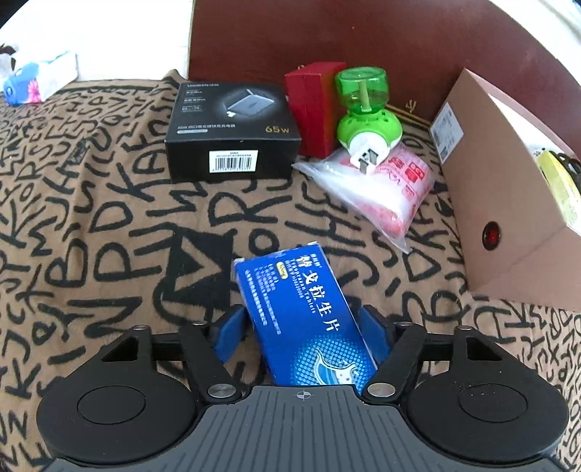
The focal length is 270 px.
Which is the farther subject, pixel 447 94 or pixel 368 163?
pixel 447 94

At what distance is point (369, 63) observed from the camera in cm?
28.8

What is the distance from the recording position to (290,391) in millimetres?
62

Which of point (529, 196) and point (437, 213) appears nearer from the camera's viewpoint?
point (529, 196)

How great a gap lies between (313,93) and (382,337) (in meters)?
0.192

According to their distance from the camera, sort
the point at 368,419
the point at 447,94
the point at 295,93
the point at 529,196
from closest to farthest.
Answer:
the point at 368,419, the point at 529,196, the point at 295,93, the point at 447,94

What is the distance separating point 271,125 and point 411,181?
129mm

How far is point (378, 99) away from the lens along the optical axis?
20.5 centimetres

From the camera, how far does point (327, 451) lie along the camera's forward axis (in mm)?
42

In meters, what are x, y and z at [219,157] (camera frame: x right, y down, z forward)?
(-0.061, -0.067, 0.188)

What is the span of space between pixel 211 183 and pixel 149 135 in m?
0.097

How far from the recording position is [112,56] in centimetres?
27.5

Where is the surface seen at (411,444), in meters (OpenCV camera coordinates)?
(0.023, 0.041, 0.042)

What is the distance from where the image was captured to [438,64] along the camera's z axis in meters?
0.267

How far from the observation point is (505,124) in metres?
0.182

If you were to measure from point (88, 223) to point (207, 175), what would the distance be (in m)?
0.107

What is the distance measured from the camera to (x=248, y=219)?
0.197m

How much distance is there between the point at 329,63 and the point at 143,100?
0.734ft

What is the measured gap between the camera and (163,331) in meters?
0.142

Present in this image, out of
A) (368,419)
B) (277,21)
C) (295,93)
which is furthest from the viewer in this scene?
(277,21)

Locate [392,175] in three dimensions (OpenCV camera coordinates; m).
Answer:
(0.076, -0.060, 0.214)

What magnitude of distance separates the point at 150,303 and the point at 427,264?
215 millimetres

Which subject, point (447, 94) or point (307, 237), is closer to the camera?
point (307, 237)
